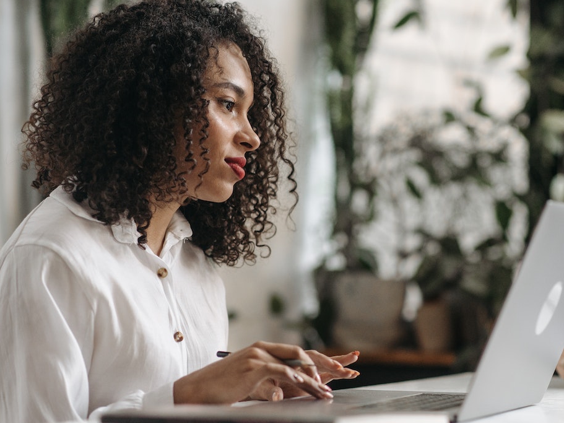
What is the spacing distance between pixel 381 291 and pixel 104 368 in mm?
2163

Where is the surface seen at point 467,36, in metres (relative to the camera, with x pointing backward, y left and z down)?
(-4.04, -0.91, -0.86)

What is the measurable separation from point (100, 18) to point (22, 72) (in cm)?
94

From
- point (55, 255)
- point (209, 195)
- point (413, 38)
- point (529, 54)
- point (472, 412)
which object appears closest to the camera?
point (472, 412)

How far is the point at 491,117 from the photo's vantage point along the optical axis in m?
3.17

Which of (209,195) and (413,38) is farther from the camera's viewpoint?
(413,38)

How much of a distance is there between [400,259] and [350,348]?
1.39 feet

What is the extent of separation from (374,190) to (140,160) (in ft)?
6.92

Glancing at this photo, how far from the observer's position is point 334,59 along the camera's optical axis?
3.58m

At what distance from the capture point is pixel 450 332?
331cm

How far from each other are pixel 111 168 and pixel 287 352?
1.75 feet

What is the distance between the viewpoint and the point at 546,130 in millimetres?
2974

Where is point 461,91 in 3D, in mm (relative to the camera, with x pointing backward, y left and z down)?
(-4036, -882, -587)

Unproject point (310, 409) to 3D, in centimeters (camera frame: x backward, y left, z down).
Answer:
(-97, -3, 23)

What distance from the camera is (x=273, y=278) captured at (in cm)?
362

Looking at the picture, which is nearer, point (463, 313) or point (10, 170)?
point (10, 170)

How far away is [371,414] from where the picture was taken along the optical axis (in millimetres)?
954

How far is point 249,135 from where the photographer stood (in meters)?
1.51

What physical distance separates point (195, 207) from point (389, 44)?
8.10 ft

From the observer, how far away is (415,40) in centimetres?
400

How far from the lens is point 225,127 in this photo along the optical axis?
1.48 metres

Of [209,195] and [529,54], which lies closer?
[209,195]

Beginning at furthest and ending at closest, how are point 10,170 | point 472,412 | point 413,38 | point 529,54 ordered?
point 413,38, point 529,54, point 10,170, point 472,412
